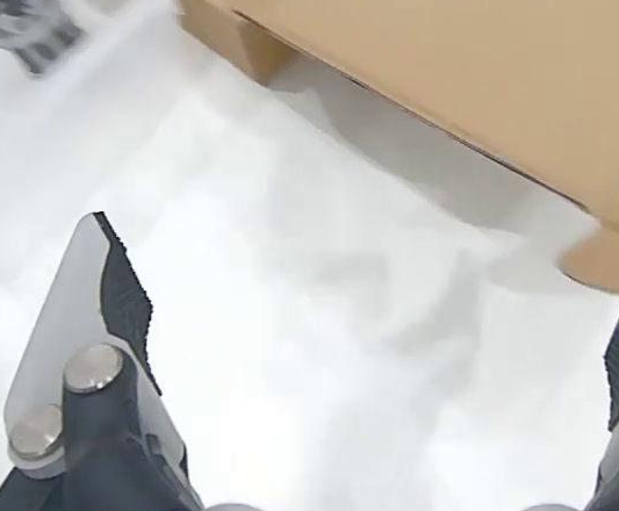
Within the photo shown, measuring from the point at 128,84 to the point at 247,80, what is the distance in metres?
0.078

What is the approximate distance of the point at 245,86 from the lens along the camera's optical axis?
1.178 feet

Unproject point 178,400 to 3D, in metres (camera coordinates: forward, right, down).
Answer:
(0.325, -0.066, 0.074)

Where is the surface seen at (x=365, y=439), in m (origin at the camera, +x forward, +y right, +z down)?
(0.307, 0.029, 0.095)

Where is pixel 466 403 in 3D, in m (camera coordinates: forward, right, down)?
(0.302, 0.082, 0.080)

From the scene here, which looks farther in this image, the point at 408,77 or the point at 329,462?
the point at 329,462

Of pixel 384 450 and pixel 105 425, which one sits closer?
pixel 105 425

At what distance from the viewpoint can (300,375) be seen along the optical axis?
319mm

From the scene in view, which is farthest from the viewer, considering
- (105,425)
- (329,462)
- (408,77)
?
(329,462)

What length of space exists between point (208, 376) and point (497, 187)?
19.1cm

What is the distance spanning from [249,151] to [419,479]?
204mm

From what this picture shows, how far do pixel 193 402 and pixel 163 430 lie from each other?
0.240 m

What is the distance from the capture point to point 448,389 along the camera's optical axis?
0.305m

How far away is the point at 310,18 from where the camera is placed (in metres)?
0.289

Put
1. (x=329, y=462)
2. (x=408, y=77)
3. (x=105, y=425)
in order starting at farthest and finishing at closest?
(x=329, y=462) > (x=408, y=77) > (x=105, y=425)

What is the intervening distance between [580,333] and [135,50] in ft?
0.914

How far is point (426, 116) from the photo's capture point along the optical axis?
24.9 centimetres

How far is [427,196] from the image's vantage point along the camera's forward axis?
0.328 meters

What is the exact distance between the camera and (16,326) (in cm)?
34.5

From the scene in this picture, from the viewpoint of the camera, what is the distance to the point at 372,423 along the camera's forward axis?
308mm

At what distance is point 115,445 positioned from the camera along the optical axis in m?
0.082

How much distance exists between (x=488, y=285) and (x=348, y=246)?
82 mm

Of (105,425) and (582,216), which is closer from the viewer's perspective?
(105,425)
